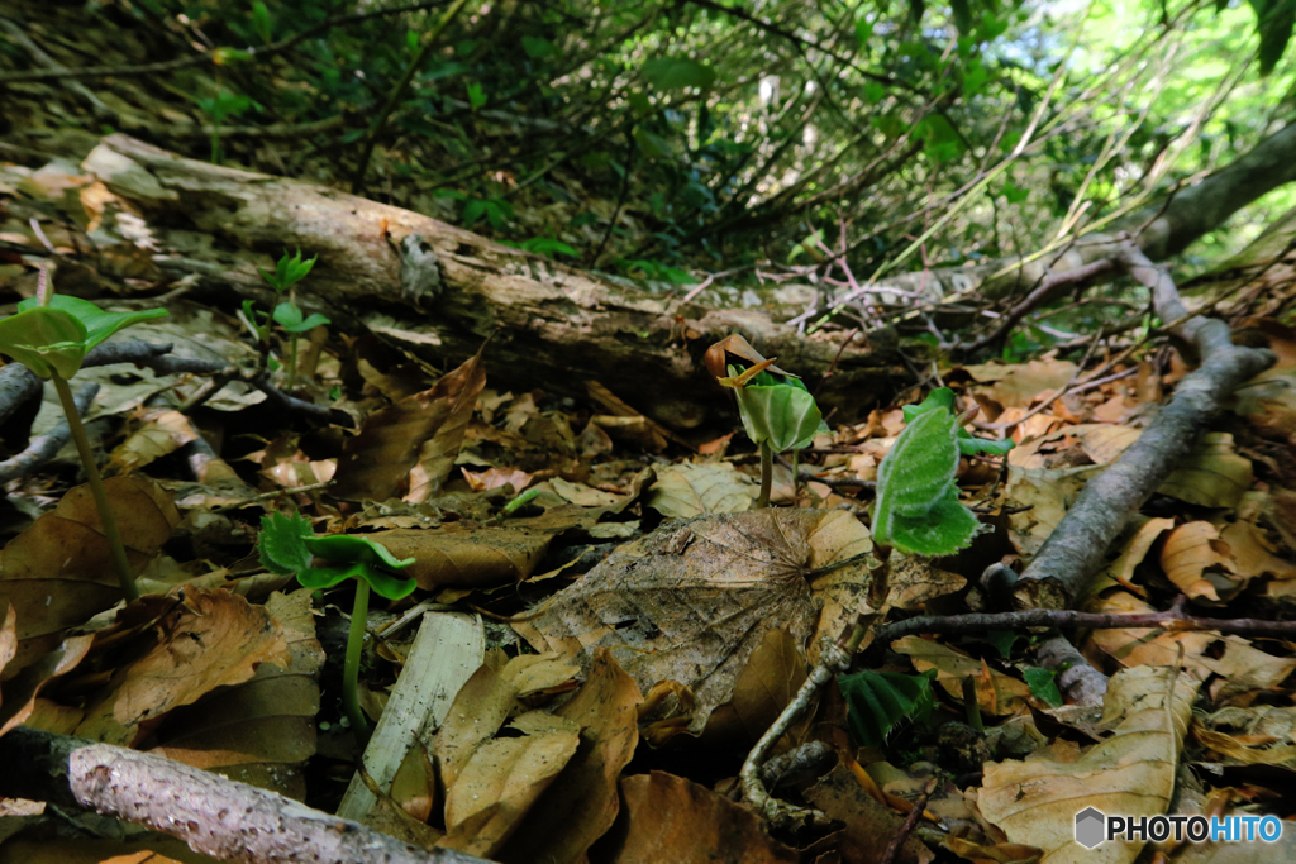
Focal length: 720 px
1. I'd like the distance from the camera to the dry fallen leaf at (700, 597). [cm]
I'd say 30.5 cm.
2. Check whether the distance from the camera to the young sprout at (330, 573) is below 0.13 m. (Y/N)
N
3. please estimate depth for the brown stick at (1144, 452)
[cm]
About 43.0 cm.
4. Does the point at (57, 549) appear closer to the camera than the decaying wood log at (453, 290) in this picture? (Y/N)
Y
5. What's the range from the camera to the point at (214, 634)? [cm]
Estimated at 25.8 cm.
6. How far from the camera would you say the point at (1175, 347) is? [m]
It's 0.623 m away.
